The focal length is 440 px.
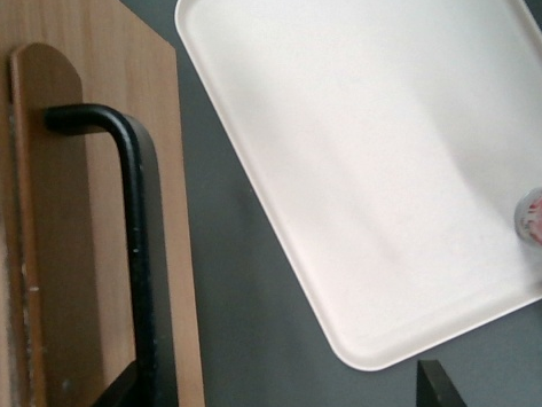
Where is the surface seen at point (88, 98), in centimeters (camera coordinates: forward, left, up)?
(18.8, 7.4, 4.3)

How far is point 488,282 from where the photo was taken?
0.355 meters

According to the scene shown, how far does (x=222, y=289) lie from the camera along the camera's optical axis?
1.361 ft

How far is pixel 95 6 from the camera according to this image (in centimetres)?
20.8

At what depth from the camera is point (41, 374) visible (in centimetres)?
13.5

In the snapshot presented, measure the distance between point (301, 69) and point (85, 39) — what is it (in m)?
0.236

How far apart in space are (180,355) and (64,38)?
15.2 cm

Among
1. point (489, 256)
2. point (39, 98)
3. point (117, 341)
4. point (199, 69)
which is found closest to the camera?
point (39, 98)

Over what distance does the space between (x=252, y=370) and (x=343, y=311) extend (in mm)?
102

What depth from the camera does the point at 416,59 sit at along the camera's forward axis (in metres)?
0.374

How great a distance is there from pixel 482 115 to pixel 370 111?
94 mm

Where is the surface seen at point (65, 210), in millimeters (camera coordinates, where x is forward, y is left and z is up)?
(158, 70, -2)

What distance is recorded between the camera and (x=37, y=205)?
0.145 metres

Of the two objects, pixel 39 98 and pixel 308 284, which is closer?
pixel 39 98

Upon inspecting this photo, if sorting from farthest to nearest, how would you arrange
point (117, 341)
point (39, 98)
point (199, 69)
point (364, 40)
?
point (199, 69)
point (364, 40)
point (117, 341)
point (39, 98)

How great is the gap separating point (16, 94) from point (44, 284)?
2.39 inches

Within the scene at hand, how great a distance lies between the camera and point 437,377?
119 millimetres

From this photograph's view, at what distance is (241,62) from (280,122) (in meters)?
0.067

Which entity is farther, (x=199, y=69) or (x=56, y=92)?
(x=199, y=69)

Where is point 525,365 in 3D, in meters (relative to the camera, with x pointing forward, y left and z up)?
(0.345, -0.212, -0.135)

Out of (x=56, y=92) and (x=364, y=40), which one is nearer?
(x=56, y=92)

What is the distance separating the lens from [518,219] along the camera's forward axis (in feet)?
1.115

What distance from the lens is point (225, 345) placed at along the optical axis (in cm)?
41.3
